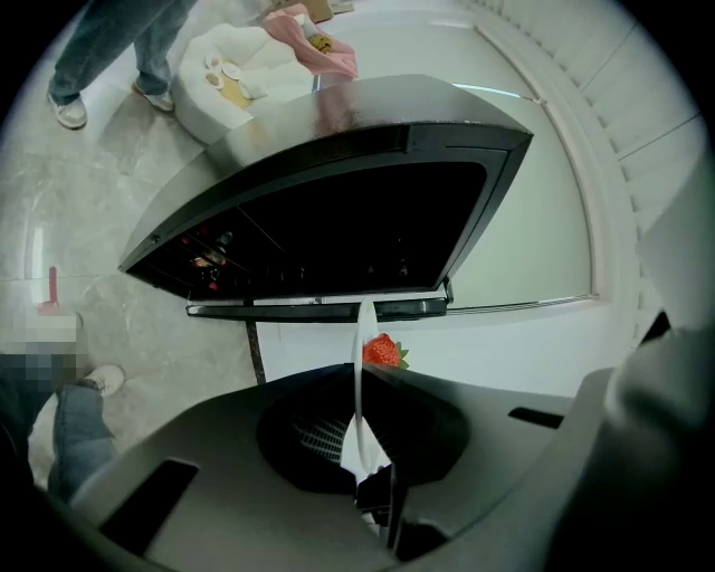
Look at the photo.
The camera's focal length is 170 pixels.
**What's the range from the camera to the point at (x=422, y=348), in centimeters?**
Roughly 77.0 centimeters.

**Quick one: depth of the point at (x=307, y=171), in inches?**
Roughly 4.7 inches.

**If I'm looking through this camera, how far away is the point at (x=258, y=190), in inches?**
5.3 inches or so.

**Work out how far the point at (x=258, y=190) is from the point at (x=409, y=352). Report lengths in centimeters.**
Around 85.5 centimeters.

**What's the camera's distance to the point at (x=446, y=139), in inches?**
The depth is 3.4 inches.

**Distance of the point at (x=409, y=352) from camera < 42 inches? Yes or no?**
Yes

